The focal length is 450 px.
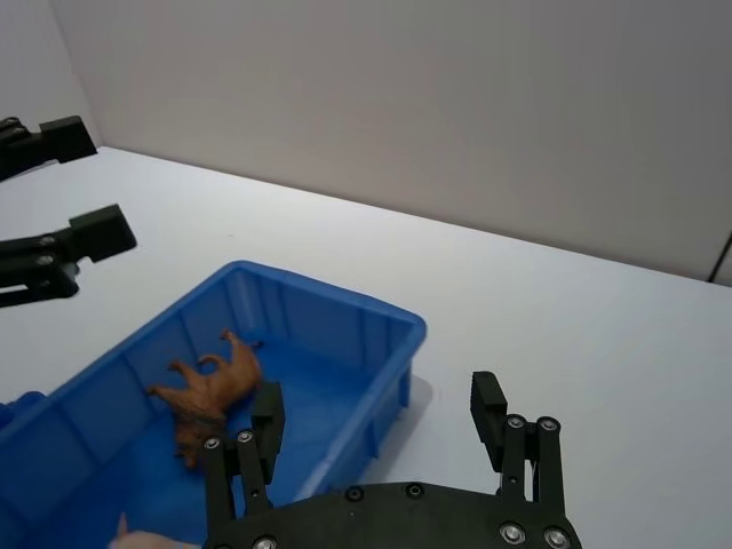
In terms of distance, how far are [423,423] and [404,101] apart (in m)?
0.345

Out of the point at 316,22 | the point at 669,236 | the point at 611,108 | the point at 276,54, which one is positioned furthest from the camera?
the point at 276,54

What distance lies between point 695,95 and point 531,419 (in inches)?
11.67

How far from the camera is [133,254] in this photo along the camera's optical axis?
51.9 cm

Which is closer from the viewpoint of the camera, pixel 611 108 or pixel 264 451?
pixel 264 451

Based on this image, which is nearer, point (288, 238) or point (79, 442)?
point (79, 442)

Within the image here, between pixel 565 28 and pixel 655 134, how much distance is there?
0.401ft

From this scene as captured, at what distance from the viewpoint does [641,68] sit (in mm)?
374

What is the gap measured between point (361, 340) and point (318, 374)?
0.049m

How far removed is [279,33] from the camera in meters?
0.525

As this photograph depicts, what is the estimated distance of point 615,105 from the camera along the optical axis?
397 millimetres

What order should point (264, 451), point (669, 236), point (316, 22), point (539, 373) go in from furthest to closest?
point (316, 22) > point (669, 236) > point (539, 373) > point (264, 451)

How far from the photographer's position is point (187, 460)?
11.56 inches

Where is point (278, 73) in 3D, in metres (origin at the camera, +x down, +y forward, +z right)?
(-0.249, 0.554, -0.106)

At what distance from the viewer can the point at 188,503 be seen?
281 millimetres

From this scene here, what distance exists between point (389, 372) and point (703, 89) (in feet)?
1.130

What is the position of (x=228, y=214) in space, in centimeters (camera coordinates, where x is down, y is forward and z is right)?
(-7.9, 58.4, -17.6)

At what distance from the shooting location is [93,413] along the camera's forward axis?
287 mm

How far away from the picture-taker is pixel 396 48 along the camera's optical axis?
18.44 inches

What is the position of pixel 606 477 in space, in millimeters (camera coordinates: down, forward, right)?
(128, 281, 153)

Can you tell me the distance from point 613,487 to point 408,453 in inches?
5.01

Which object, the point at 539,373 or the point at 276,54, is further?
the point at 276,54

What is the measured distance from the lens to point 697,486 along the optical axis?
273mm
